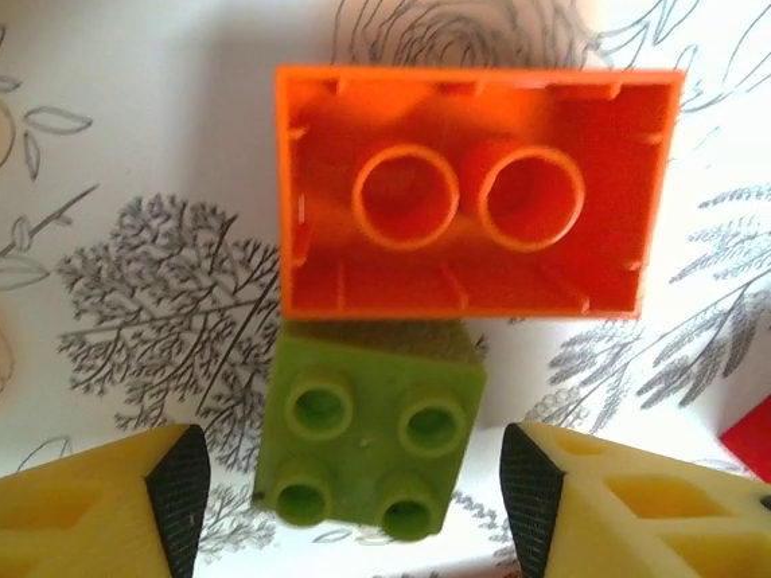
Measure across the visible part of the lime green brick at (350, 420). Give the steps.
Actual span: about 3.0 cm
Endpoints: (266, 408), (468, 437)
Span in the image = sqrt((468 - 266)^2 + (437 - 408)^2) = 204 px
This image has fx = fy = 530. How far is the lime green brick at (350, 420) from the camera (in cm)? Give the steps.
Depth = focal length * actual span / span in the image = 530 * 3.0 / 204 = 7.8 cm
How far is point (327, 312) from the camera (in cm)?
6.8
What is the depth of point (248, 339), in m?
0.096
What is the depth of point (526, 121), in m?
0.079
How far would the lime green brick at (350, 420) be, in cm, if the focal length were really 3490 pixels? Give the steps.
Depth = focal length * actual span / span in the image = 3490 * 3.0 / 204 = 51.3 cm
